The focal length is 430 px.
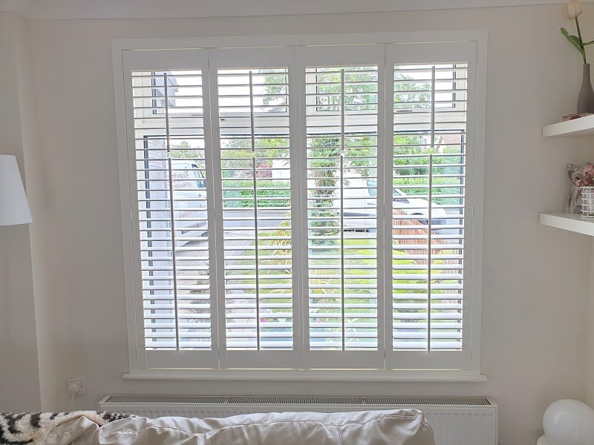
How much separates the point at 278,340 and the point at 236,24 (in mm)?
1542

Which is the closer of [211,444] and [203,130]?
[211,444]

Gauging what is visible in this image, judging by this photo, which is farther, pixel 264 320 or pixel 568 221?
pixel 264 320

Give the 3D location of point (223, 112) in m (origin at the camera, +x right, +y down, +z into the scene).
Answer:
(-0.35, -0.53, 2.08)

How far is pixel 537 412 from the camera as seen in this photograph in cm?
214

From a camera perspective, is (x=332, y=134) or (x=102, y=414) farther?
(x=332, y=134)

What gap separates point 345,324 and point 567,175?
1257 mm

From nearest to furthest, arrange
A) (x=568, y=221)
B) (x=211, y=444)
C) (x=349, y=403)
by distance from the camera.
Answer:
(x=211, y=444) < (x=568, y=221) < (x=349, y=403)

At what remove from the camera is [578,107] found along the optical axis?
1916 millimetres

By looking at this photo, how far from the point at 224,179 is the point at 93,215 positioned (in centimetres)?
70

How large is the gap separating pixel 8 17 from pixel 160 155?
0.92 meters

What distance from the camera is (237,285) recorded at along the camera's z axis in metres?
2.14

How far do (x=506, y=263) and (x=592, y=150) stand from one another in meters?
0.65

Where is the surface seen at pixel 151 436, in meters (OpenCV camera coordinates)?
(-0.40, 0.59, 1.19)

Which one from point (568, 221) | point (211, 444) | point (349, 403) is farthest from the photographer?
point (349, 403)

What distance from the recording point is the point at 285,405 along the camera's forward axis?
2100 mm

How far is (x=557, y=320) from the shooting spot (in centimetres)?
209

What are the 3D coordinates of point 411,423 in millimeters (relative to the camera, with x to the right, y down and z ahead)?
(317, 554, 1194)

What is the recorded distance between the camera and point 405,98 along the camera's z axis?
2027mm

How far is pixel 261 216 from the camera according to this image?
2104 millimetres

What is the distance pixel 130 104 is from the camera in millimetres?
2104

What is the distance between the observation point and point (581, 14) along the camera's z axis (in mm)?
1974

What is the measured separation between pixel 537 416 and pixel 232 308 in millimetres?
1601
